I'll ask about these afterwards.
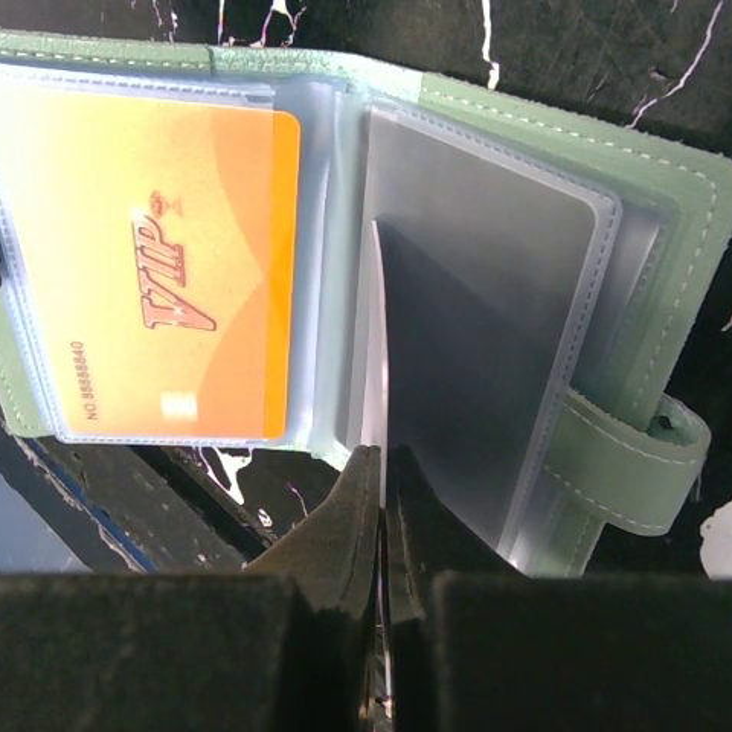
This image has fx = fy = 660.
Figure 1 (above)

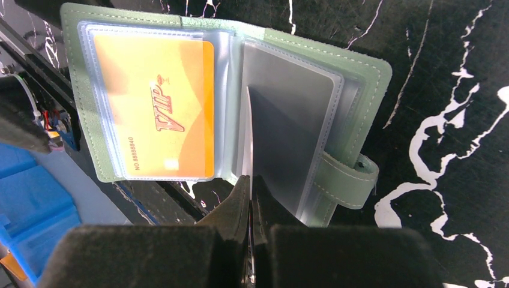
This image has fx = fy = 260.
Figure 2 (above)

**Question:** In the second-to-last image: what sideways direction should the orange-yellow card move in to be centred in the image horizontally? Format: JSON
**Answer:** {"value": "right"}

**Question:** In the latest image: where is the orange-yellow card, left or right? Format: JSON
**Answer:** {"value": "left"}

